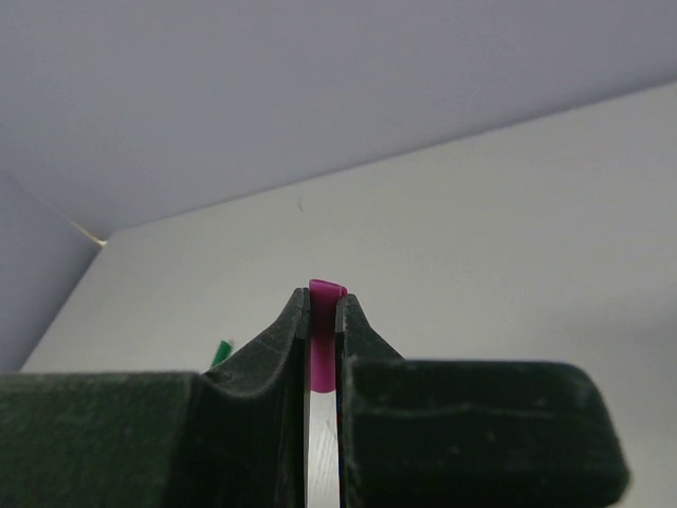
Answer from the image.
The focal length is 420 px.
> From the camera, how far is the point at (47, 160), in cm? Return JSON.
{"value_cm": 72}
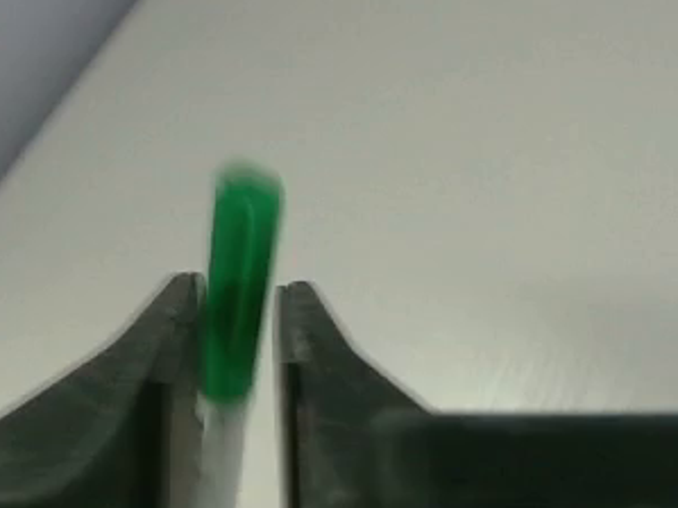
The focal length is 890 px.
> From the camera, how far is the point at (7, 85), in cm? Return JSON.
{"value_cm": 75}
